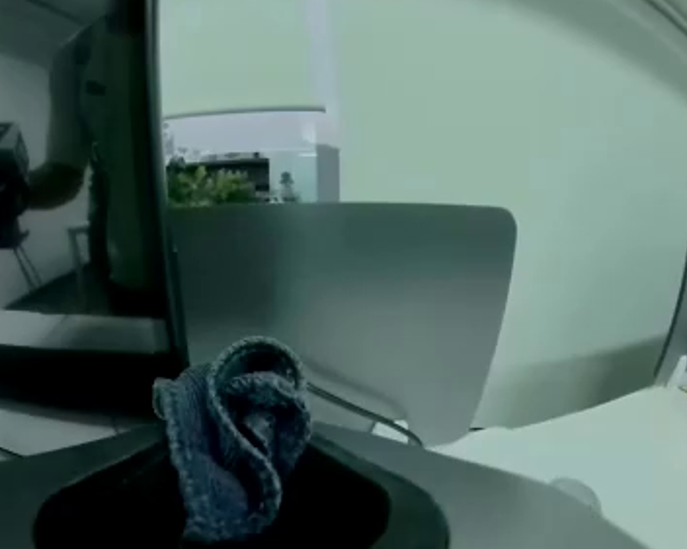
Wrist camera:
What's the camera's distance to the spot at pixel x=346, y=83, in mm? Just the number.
475
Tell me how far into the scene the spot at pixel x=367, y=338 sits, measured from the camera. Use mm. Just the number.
234
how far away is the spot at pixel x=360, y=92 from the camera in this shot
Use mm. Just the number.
484
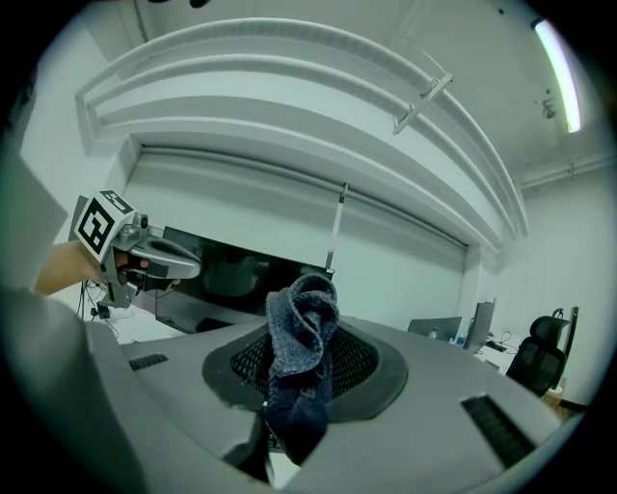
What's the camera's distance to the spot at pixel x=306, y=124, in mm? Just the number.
761
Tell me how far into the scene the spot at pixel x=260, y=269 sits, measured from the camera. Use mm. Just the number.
461
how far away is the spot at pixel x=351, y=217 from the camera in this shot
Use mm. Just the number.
1011
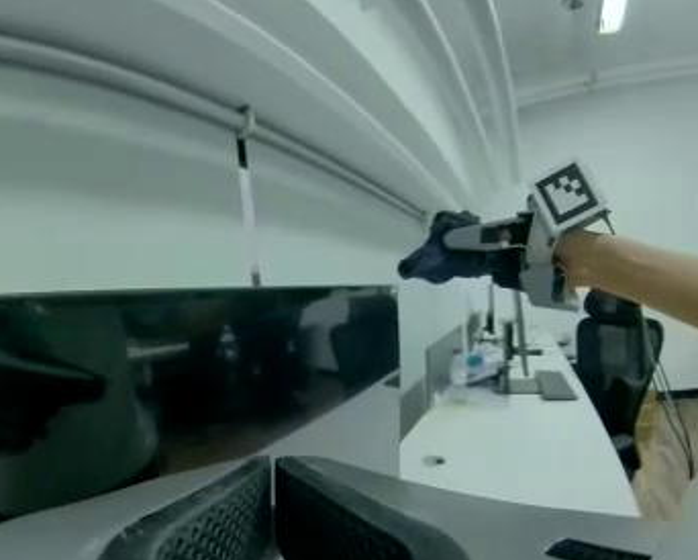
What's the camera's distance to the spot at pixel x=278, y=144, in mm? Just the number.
989
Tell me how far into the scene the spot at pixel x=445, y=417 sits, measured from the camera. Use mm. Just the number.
1107
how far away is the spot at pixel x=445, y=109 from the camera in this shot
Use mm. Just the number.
2378
